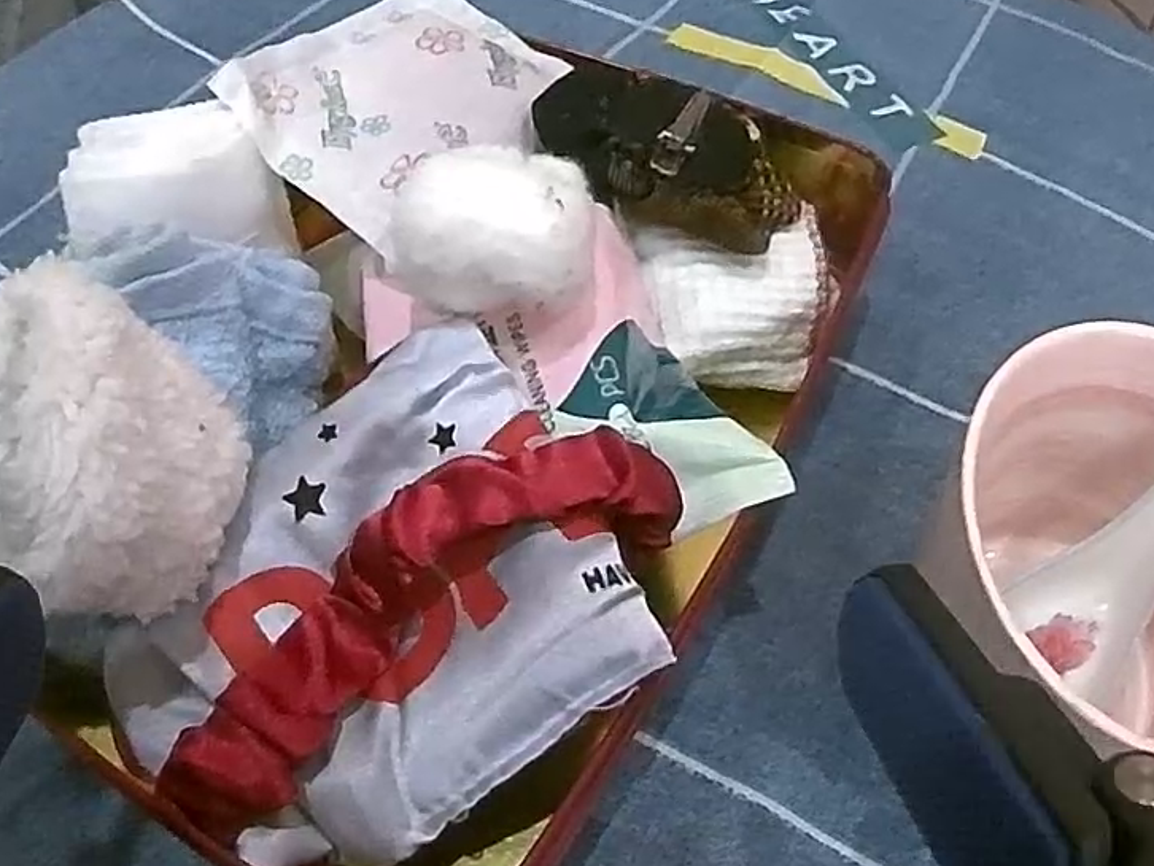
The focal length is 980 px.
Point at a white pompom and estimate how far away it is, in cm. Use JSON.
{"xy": [487, 221], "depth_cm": 18.9}
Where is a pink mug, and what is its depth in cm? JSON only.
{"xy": [1086, 415], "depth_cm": 17.5}
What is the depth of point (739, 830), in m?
0.18
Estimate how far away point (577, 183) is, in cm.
19.8
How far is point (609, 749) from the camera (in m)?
0.16
